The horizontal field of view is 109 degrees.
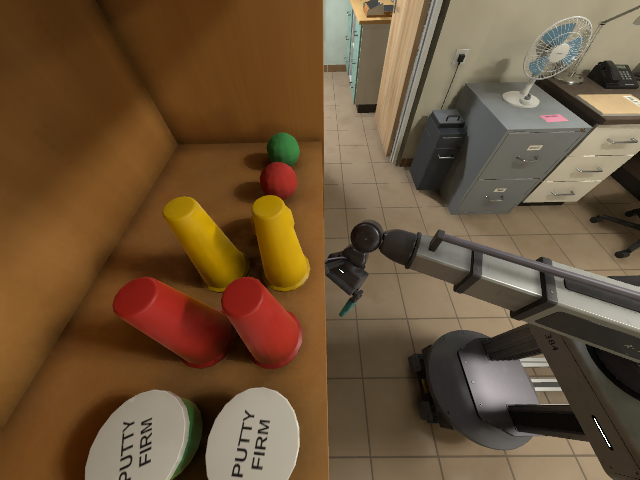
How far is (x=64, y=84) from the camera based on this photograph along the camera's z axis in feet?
0.949

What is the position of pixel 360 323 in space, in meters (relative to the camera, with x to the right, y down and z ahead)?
(0.242, 0.500, 1.369)

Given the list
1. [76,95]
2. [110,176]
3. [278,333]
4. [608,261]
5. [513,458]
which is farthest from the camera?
[608,261]

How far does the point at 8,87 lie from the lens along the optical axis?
0.237 m

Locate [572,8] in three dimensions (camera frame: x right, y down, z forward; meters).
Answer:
(1.477, -1.354, 1.338)

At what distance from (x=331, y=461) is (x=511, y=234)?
1872 millimetres

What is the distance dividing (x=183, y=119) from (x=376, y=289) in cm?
133.8

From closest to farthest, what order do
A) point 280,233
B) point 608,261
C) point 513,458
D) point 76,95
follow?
point 280,233
point 76,95
point 513,458
point 608,261

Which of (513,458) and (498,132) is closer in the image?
(513,458)

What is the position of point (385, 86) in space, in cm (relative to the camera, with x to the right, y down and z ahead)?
(65.2, -152.8, 227.7)

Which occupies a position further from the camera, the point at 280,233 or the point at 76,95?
the point at 76,95

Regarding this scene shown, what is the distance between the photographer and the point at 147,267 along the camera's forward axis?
0.332 metres

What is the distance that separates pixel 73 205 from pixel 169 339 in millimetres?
252

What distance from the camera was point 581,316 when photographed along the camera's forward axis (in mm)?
371

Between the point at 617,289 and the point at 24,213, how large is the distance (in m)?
0.796

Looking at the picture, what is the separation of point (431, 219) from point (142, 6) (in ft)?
6.209

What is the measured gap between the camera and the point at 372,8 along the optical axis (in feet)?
7.058

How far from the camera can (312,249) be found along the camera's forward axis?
1.131 ft

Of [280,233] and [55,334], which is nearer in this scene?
[280,233]

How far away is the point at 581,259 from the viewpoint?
1591mm

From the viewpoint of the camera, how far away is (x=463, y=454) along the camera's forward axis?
102.8cm

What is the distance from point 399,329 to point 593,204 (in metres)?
2.042

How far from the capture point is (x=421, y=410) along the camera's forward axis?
108.5 centimetres
